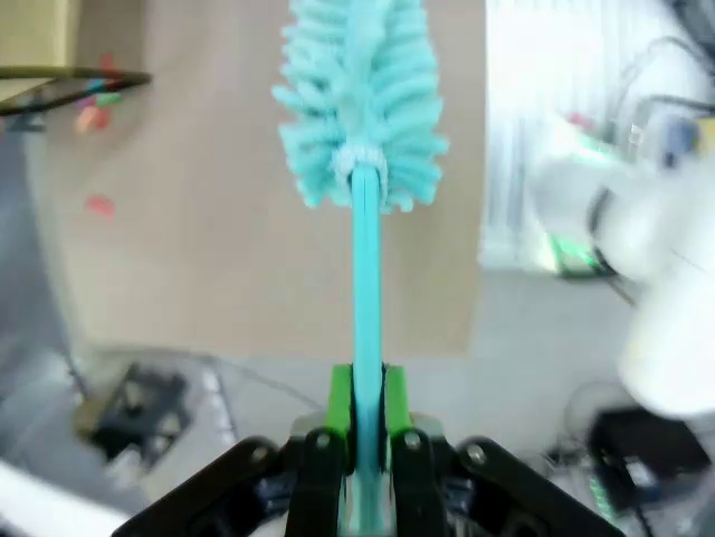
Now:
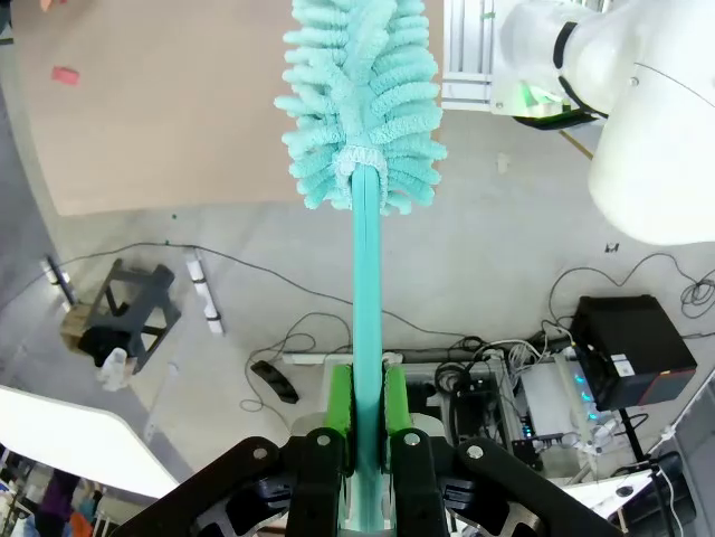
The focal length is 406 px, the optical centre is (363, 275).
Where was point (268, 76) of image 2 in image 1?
[310, 239]
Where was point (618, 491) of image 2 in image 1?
out of view
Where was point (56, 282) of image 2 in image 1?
[70, 372]
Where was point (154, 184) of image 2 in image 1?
[190, 328]
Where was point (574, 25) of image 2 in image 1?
[610, 192]
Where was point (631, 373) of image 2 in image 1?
[646, 480]
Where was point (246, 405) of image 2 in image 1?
hidden
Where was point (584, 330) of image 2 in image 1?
[599, 441]
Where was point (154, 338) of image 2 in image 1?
[167, 442]
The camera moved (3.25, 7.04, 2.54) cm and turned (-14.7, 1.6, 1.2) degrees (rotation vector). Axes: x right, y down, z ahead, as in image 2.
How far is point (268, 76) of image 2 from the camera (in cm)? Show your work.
Same point in image 1: (310, 239)
Lens distortion: too large to triangulate
Estimated depth ≈ 42.3 cm
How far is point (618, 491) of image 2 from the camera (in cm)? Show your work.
Same point in image 1: out of view, so can't triangulate
Estimated depth ≈ 126.5 cm
